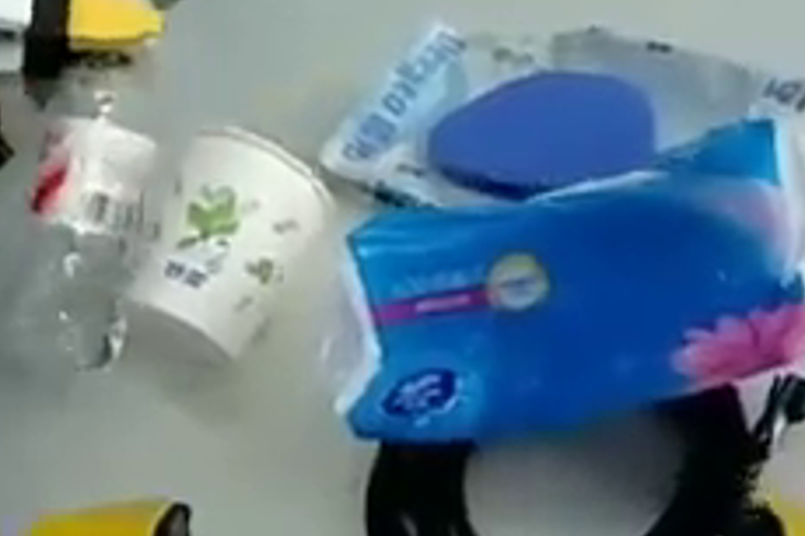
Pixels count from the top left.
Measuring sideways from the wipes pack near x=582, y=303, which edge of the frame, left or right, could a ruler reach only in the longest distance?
Left.
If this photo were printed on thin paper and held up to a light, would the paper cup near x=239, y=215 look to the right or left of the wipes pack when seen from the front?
Left.
